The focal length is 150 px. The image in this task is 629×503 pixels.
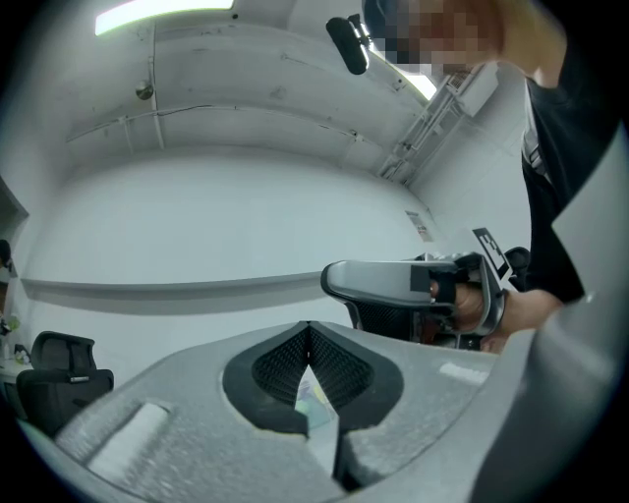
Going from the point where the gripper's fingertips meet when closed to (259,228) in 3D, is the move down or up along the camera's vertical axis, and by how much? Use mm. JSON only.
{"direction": "up", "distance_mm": 197}

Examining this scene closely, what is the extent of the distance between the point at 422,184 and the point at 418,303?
338.3 cm

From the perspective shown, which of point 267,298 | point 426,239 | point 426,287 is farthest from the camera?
point 426,239

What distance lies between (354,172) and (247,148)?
1.49 metres

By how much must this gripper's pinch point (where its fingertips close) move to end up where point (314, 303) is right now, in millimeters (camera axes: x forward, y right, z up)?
(910, 17, -335)

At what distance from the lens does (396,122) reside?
5.550 ft

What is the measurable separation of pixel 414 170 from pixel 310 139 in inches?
85.23

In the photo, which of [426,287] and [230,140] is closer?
[426,287]

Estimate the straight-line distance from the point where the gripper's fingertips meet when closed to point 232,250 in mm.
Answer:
913

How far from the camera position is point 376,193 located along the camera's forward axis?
1923 mm

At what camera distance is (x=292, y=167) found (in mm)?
1548

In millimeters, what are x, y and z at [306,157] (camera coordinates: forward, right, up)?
(1775, -70, 1198)

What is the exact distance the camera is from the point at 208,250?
0.82 metres

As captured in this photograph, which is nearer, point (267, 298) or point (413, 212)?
point (267, 298)

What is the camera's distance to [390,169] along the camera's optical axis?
2.26 meters

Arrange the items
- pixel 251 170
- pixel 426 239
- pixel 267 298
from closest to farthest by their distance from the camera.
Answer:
pixel 267 298 → pixel 251 170 → pixel 426 239

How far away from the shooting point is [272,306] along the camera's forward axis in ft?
3.02

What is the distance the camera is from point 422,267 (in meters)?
0.09

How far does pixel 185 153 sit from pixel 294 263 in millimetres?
1701

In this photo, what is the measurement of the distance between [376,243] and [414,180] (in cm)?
228.6

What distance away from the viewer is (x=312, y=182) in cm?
150.8

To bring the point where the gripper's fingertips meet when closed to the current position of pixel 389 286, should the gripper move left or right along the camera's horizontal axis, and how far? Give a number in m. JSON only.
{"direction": "right", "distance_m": 0.045}

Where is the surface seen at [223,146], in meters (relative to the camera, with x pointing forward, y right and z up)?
(1.389, -1.028, 1.194)

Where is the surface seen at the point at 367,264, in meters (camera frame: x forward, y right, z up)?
(0.102, 0.040, -0.012)

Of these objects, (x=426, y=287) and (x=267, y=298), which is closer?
(x=426, y=287)

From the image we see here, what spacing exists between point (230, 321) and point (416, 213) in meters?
2.79

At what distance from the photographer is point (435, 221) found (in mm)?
2270
